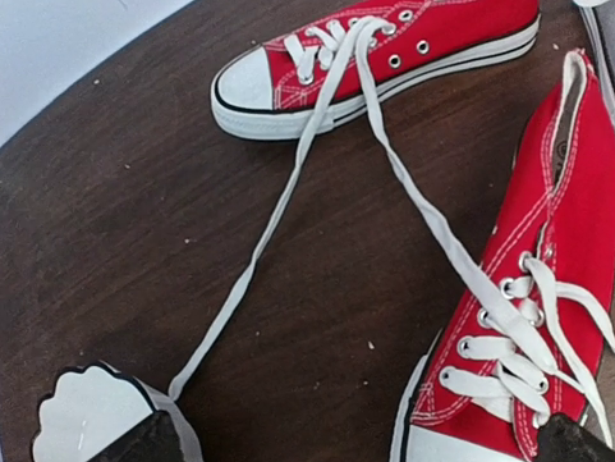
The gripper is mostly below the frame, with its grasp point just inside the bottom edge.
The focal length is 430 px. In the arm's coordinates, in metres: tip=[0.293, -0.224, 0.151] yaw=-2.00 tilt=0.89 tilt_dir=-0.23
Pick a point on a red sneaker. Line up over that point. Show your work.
Red sneaker: at (500, 370)
Spot straight below the gripper: (407, 427)
Error right in the picture ≈ 0.042 m
Error up in the picture ≈ 0.023 m
Picture right, in the arm's axes = (cos(yaw), sin(yaw)) = (cos(-2.00), sin(-2.00)) = (-0.416, -0.909)
Picture up, in the arm's axes = (-sin(yaw), cos(yaw)) = (0.909, -0.416)
Move = error right × picture right + error up × picture up = 0.042 × (-0.416, -0.909) + 0.023 × (0.909, -0.416) = (0.003, -0.048) m
Goal = tip + move = (0.293, -0.224) + (0.003, -0.048) = (0.296, -0.272) m
Length of the move = √(0.003² + (-0.048)²) = 0.048 m
Already lined up (within 0.02 m)? 0.048 ≥ 0.02, so no
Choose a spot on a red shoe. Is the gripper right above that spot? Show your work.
Red shoe: at (472, 18)
Spot straight below the gripper: (407, 427)
Error right in the picture ≈ 0.057 m
Error up in the picture ≈ 0.233 m
Picture right, in the arm's axes = (cos(yaw), sin(yaw)) = (cos(-2.00), sin(-2.00)) = (-0.416, -0.909)
Picture up, in the arm's axes = (-sin(yaw), cos(yaw)) = (0.909, -0.416)
Move = error right × picture right + error up × picture up = 0.057 × (-0.416, -0.909) + 0.233 × (0.909, -0.416) = (0.188, -0.149) m
Goal = tip + move = (0.293, -0.224) + (0.188, -0.149) = (0.481, -0.373) m
Length of the move = √(0.188² + (-0.149)²) = 0.240 m
Lined up (within 0.02 m)? 0.240 ≥ 0.02, so no
